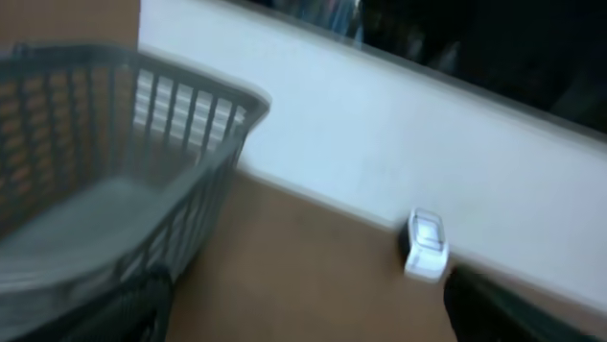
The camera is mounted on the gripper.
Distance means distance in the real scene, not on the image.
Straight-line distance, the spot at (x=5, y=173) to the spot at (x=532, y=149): 94 cm.
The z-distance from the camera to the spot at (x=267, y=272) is 57 cm.
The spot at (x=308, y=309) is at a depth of 53 cm.
